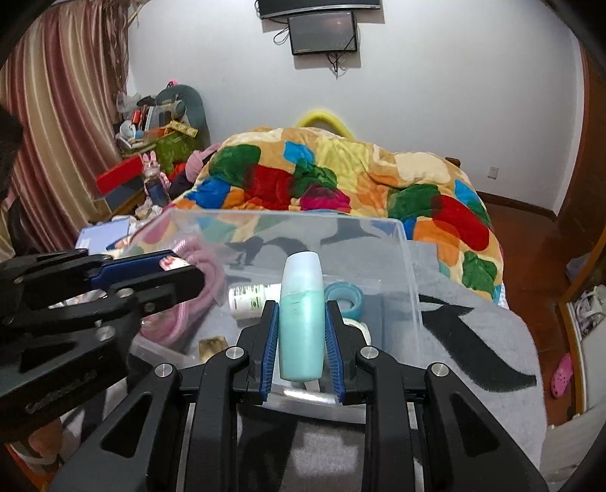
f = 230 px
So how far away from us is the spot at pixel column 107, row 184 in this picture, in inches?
The depth is 33.0 in.
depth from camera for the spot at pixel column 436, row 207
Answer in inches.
The camera is 19.0 in from the spot at pixel column 436, row 207.
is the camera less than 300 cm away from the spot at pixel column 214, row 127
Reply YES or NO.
YES
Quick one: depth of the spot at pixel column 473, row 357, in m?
The spot at pixel column 473, row 357 sits about 0.149 m away.
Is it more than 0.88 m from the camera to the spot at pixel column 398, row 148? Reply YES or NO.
YES
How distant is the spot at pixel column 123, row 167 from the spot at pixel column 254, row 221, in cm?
Around 111.1 cm.
